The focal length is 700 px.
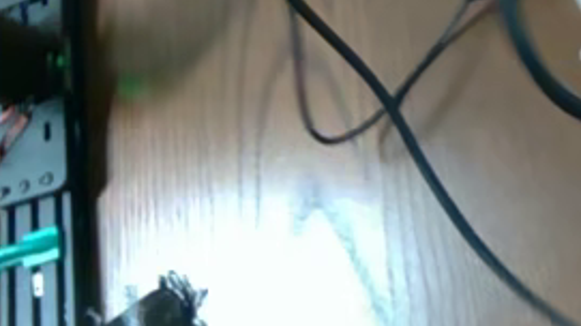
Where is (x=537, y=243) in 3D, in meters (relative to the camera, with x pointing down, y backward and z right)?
(0.048, -0.395, 0.144)

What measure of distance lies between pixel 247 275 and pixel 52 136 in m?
0.181

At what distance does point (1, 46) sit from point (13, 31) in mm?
19

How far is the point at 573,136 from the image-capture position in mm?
398

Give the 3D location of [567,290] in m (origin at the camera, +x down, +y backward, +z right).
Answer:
(0.073, -0.382, 0.157)

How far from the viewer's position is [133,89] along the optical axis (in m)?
0.547

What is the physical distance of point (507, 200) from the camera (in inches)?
16.05

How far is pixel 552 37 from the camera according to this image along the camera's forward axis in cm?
41.7

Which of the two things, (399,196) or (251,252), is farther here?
(251,252)

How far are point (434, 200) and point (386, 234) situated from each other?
0.037 meters

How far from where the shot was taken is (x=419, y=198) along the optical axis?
1.418 ft

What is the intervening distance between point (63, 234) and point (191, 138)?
11.0 centimetres

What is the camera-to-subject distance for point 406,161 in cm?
44.1

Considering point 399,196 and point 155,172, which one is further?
point 155,172

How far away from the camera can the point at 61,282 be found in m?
0.516

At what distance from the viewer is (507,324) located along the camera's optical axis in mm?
393

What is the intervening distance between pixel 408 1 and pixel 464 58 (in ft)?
0.198

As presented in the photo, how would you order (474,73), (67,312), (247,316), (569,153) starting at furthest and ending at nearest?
1. (67,312)
2. (247,316)
3. (474,73)
4. (569,153)

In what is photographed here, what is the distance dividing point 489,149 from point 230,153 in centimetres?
18.1

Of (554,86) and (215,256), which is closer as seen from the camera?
(554,86)

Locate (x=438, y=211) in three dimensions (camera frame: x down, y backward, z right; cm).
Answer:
(3.0, -42.5, 9.2)

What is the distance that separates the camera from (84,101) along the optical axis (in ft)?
1.843

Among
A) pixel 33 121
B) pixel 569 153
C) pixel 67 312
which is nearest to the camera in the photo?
pixel 569 153
